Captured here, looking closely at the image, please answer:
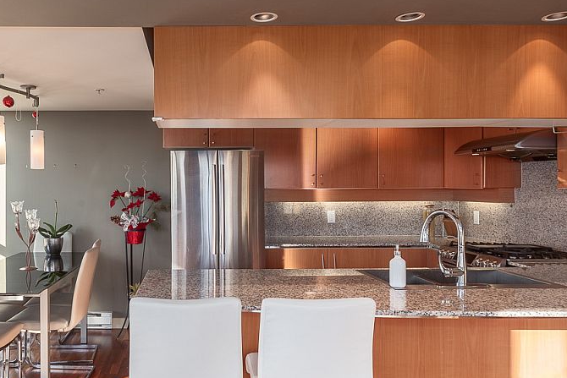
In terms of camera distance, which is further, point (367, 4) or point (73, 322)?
point (73, 322)

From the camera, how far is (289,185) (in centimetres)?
553

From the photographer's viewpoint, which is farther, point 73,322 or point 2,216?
point 2,216

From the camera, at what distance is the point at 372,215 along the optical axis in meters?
5.95

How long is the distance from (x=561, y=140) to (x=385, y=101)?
216 cm

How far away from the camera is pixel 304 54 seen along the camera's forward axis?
9.35 ft

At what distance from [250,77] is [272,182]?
275cm

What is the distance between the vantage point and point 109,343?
5.28m

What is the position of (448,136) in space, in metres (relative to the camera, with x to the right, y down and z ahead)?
(1.48, -0.48, 5.64)

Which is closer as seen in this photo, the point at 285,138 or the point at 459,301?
the point at 459,301

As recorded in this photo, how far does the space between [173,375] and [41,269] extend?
2.80 meters

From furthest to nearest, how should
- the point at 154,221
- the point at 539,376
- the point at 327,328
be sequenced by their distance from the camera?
the point at 154,221 > the point at 539,376 > the point at 327,328

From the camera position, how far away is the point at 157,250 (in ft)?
19.9

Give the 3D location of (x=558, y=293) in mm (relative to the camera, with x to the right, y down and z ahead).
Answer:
(1264, 488, 2951)

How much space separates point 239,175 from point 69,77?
164 cm

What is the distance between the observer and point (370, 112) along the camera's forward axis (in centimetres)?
290

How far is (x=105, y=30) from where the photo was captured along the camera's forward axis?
10.1 feet

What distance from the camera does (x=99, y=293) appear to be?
232 inches

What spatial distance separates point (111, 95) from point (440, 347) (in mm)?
3509

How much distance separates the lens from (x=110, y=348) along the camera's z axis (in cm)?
511

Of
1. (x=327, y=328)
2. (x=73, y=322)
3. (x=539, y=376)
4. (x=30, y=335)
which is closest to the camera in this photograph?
(x=327, y=328)

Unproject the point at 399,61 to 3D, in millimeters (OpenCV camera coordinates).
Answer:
(543, -609, 2928)

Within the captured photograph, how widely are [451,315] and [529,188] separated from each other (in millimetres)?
3125
